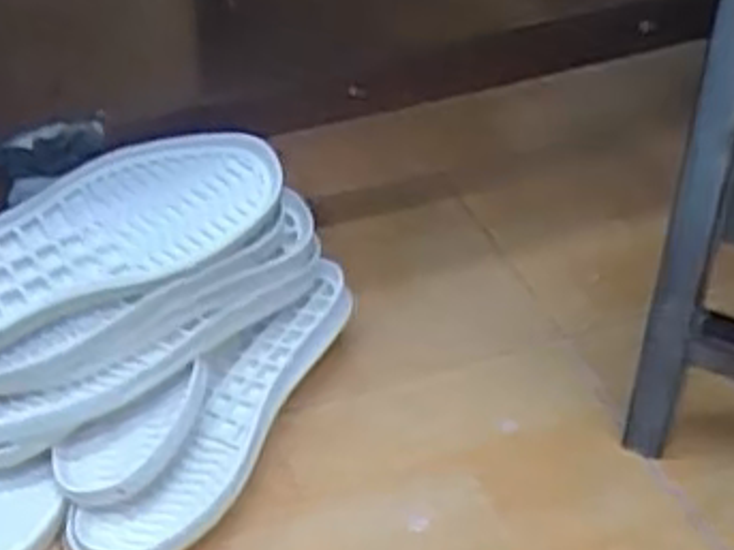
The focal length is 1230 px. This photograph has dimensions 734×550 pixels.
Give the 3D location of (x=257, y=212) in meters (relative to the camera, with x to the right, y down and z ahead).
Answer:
(-0.077, -0.044, 0.867)

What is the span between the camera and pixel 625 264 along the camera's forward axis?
3.509ft

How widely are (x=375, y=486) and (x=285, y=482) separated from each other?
62mm

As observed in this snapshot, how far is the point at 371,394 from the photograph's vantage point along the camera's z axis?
91.8cm

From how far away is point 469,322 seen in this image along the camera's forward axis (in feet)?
3.320

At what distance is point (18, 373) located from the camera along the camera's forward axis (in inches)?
32.23

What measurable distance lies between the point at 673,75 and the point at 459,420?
0.509 metres

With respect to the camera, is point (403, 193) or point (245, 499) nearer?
point (245, 499)

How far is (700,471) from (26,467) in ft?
1.530

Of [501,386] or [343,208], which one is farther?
[343,208]

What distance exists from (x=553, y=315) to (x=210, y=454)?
12.96 inches

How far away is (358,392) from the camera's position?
920 mm

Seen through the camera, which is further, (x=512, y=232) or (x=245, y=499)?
(x=512, y=232)

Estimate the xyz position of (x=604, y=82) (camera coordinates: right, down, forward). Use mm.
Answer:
(239, -194, 1245)

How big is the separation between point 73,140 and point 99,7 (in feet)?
0.608

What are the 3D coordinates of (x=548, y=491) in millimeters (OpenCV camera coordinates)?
(126, 150, 852)

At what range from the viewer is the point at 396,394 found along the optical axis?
921 millimetres

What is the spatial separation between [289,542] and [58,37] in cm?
44.2

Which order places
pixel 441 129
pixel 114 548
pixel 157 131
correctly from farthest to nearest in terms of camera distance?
pixel 441 129, pixel 157 131, pixel 114 548

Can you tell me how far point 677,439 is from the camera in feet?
2.884

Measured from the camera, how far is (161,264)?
84.3 cm

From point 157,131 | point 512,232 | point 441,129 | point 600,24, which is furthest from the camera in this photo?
point 441,129

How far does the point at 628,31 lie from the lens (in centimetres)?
97.9
